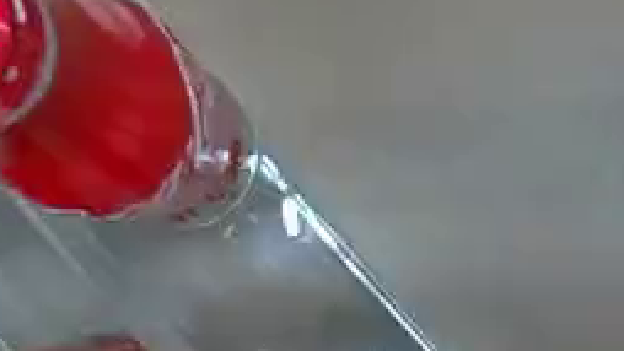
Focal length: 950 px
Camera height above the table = 0.470 metres
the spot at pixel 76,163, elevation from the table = 0.270 metres
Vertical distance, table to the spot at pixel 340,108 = 0.000 metres
